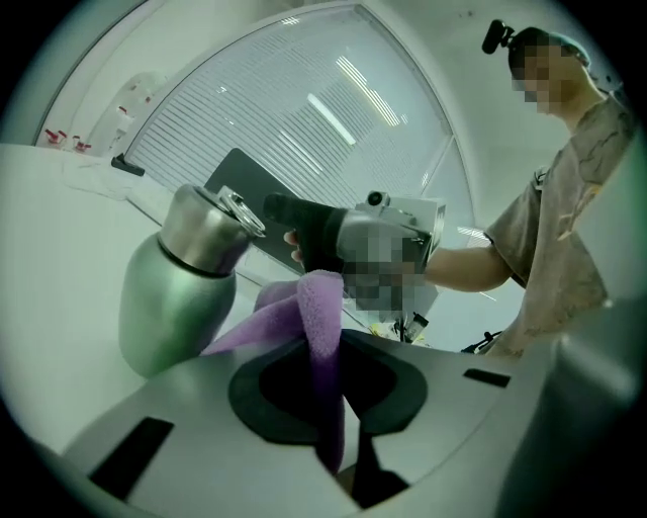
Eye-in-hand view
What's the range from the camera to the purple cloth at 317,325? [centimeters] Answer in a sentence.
It's roughly 6.9 centimeters from the lens.
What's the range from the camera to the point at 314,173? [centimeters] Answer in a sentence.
It's roughly 58.4 centimeters from the lens.
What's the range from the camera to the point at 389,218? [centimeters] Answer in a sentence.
It's roughly 15.2 centimeters from the lens.
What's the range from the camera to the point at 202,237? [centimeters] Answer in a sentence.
It's roughly 6.5 centimeters from the lens.
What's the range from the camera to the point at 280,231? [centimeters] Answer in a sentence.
It's roughly 55.4 centimeters from the lens.
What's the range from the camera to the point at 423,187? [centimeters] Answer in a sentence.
It's roughly 86.9 centimeters from the lens.
